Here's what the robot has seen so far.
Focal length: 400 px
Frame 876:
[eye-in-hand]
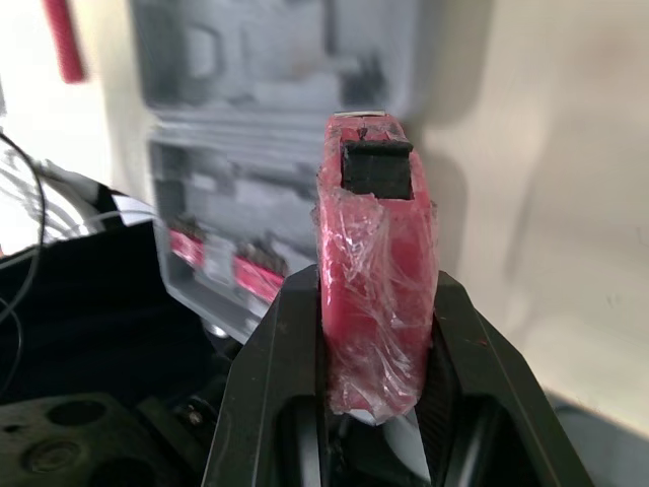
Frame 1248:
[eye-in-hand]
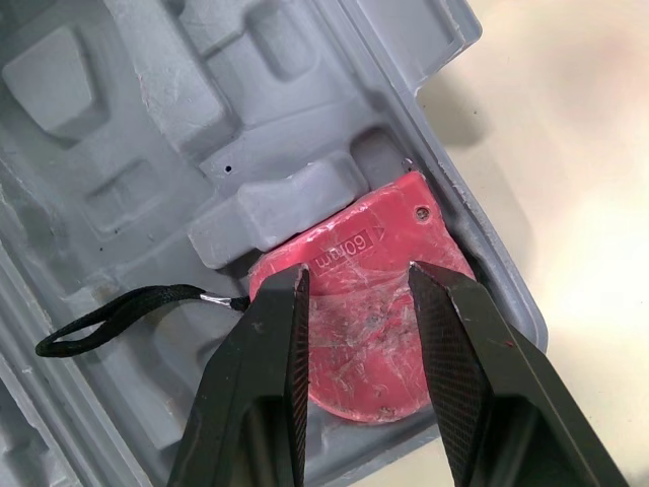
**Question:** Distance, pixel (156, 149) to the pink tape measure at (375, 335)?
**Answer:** 81mm

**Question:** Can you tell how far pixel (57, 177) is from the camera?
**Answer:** 118mm

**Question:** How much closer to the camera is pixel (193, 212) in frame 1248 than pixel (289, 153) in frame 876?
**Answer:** 63mm

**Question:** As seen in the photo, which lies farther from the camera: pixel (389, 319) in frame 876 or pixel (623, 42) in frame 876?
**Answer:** pixel (623, 42) in frame 876

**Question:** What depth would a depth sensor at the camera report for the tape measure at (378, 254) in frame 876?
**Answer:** 61mm

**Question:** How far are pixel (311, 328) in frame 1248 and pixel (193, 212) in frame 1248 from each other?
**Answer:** 48mm

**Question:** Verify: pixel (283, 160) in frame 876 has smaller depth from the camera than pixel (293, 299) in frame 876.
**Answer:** no

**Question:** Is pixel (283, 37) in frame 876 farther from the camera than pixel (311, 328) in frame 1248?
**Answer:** yes

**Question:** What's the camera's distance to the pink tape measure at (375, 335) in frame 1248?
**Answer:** 99mm

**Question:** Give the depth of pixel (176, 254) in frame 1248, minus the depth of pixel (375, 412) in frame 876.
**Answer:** 47mm

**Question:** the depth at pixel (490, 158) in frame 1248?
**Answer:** 108mm

